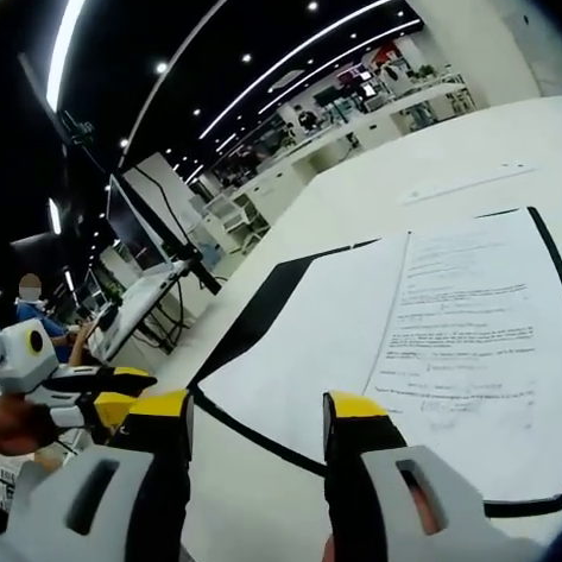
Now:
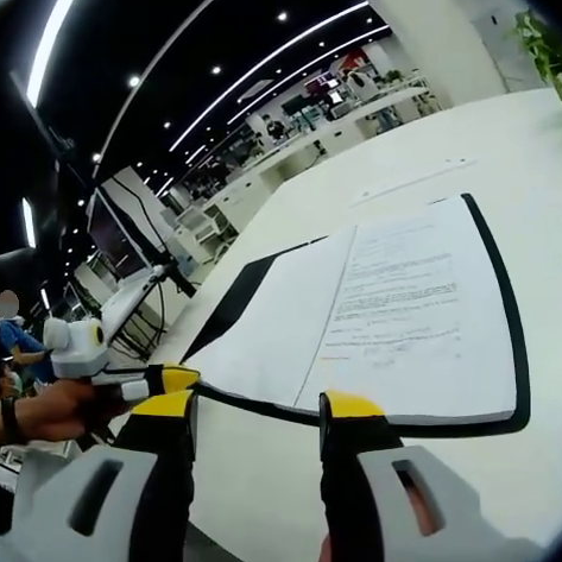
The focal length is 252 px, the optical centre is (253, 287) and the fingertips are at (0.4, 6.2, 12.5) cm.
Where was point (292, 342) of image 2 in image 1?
[331, 376]
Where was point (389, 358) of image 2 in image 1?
[451, 419]
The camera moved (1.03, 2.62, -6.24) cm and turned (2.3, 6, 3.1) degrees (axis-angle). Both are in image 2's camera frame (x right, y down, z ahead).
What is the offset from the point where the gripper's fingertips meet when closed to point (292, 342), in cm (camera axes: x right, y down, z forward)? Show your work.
Same point in image 1: (331, 376)
Lens distortion: too large to triangulate
Depth ≈ 28.2 cm
Right of the camera ≈ 4.5 cm
Down from the camera ≈ 6.4 cm
Offset = (right, down, depth) − fingertips = (4.5, 6.4, 28.2) − (0.4, 6.2, 12.5) = (4.1, 0.2, 15.7) cm
Between the fingers? no
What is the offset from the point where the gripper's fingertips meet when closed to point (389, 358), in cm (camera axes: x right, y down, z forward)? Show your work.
Same point in image 1: (451, 419)
Lens distortion: too large to triangulate
Depth ≈ 18.1 cm
Right of the camera ≈ 11.3 cm
Down from the camera ≈ 5.9 cm
Offset = (right, down, depth) − fingertips = (11.3, 5.9, 18.1) − (0.4, 6.2, 12.5) = (10.9, -0.3, 5.6) cm
Between the fingers? no
